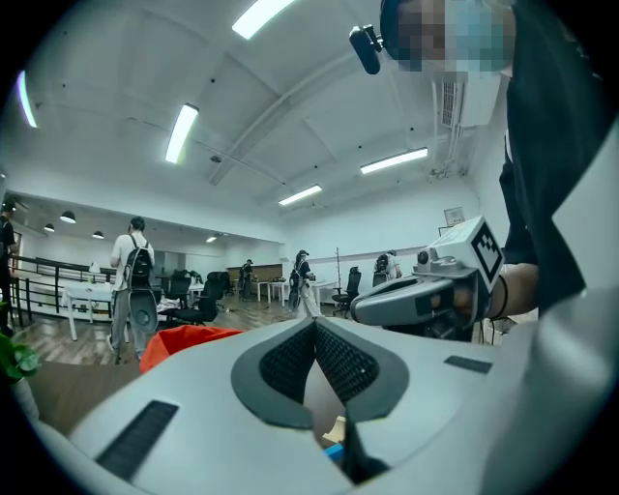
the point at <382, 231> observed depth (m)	3.52
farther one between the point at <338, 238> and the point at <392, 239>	point at <338, 238>
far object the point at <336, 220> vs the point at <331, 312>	point at <336, 220>
